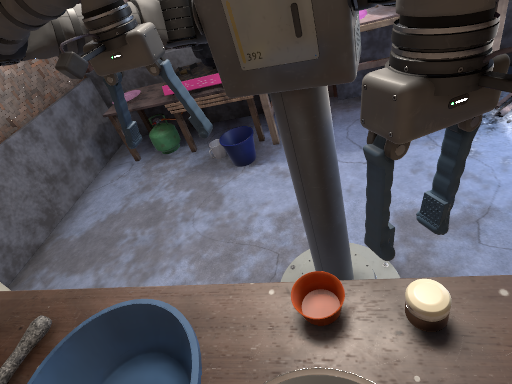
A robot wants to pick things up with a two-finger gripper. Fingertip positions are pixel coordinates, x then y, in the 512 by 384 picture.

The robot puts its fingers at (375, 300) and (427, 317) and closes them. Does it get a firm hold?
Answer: No

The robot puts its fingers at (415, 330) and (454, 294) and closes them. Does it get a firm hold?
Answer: Yes

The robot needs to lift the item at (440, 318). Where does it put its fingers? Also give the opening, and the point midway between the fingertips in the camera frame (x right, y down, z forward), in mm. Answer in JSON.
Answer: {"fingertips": [[397, 298], [458, 313]], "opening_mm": 84, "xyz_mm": [265, 176, 501]}

